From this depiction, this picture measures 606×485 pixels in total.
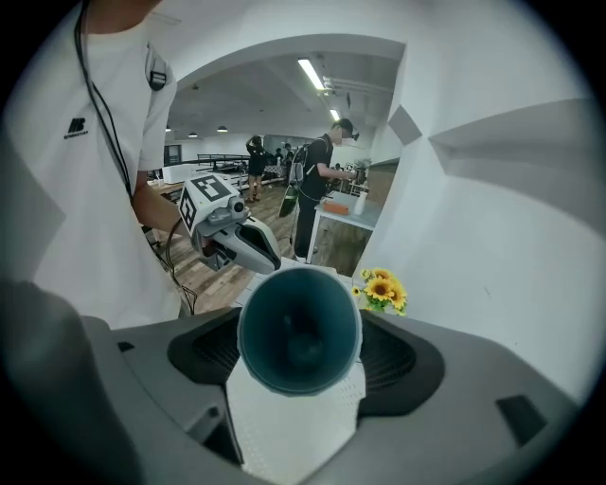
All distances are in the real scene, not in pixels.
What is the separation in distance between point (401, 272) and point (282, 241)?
1772mm

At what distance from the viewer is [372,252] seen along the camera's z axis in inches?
41.56

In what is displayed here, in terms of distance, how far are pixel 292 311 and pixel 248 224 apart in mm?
171

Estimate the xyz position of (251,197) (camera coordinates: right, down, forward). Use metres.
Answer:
(-1.307, -1.111, 3.516)

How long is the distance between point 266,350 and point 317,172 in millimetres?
1510

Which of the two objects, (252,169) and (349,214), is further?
(252,169)

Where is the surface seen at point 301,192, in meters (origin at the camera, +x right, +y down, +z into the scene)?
(0.003, -0.516, 1.504)

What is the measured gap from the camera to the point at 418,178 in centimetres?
62.0

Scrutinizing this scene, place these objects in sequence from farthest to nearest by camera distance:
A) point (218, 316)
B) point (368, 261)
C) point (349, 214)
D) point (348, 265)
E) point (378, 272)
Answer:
point (348, 265) > point (349, 214) > point (368, 261) > point (378, 272) > point (218, 316)

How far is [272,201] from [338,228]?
1.97 meters

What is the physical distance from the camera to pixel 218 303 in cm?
116.8

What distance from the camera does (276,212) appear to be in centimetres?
321.0

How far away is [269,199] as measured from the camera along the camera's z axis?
12.791 feet

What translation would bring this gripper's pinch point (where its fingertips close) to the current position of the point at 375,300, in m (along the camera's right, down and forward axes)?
(0.232, 0.132, 0.276)

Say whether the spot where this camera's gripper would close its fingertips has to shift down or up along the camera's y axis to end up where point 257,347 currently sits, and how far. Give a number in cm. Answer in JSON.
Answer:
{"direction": "down", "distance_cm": 1.8}

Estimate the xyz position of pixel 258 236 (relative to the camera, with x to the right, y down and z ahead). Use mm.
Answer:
(-73, -6, 237)

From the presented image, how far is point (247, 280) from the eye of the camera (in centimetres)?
148.5

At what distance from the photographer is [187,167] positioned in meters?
1.72

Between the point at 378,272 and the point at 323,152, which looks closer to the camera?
the point at 378,272

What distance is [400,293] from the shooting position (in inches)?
15.11

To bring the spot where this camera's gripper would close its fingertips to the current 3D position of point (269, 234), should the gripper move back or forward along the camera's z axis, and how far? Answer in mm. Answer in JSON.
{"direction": "forward", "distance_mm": 133}

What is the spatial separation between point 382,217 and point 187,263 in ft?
7.04

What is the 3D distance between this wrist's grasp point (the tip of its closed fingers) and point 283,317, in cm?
1.2

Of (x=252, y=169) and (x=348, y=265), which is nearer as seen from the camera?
(x=348, y=265)

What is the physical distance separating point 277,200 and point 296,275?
13.395ft

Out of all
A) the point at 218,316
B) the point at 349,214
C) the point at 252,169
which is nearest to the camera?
the point at 218,316

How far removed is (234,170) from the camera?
2948 millimetres
